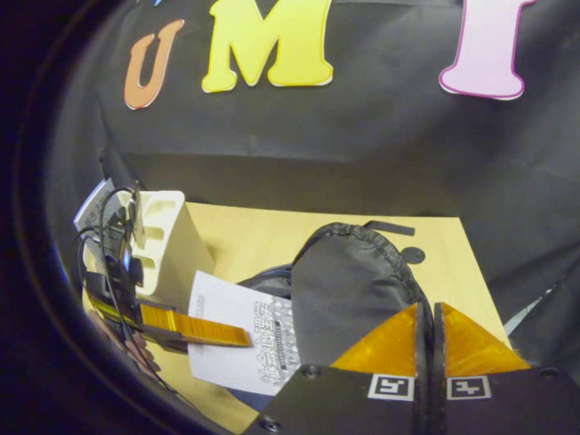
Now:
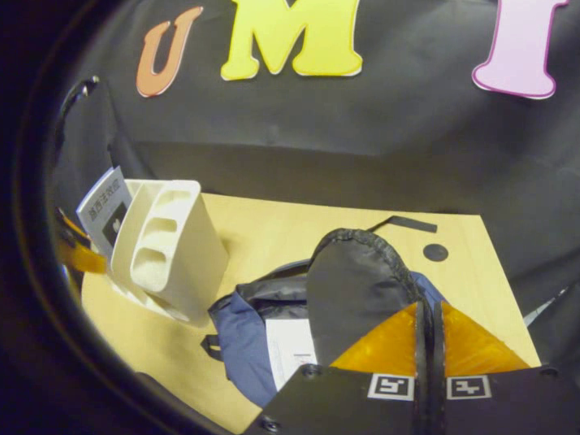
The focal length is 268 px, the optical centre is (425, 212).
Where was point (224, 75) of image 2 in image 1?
[205, 87]
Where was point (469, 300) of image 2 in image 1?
[446, 301]
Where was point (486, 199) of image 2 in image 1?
[462, 201]
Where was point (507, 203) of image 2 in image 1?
[484, 205]
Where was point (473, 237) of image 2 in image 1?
[451, 240]
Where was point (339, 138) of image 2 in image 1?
[315, 146]
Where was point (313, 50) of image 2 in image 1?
[287, 61]
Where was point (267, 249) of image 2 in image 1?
[251, 254]
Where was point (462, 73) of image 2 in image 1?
[430, 77]
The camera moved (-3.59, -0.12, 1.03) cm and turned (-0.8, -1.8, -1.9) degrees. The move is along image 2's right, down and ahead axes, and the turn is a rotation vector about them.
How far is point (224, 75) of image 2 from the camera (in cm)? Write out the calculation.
Match in image 1: (205, 87)
Lens distortion: too large to triangulate
Estimated depth ≈ 41.7 cm
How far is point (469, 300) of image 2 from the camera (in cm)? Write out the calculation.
Match in image 1: (446, 301)
Lens distortion: too large to triangulate
Estimated depth ≈ 48.8 cm
